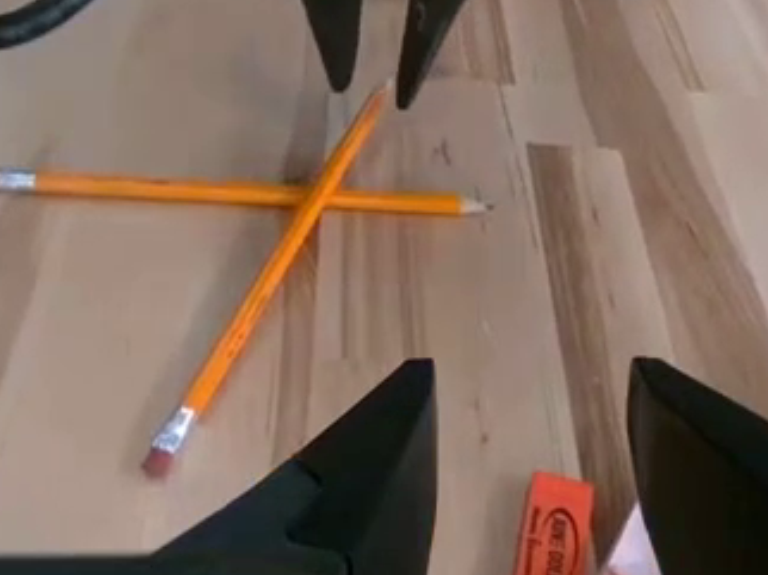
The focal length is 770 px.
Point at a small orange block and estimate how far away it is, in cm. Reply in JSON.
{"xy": [544, 554], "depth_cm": 22.4}
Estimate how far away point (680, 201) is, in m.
0.33
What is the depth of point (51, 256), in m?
0.26
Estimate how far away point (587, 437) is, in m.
0.26
